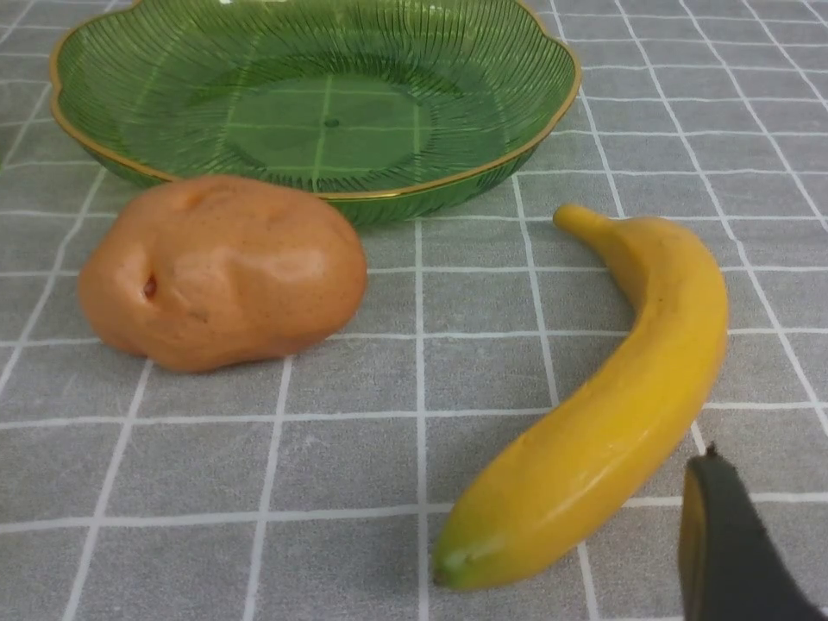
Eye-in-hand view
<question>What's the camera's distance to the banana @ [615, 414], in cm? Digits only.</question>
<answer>22.6</answer>
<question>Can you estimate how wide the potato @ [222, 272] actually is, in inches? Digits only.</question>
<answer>2.5</answer>
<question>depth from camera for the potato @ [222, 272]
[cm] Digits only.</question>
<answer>24.6</answer>
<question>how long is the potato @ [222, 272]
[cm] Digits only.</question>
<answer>9.3</answer>
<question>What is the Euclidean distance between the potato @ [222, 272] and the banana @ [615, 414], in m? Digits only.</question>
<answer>0.129</answer>
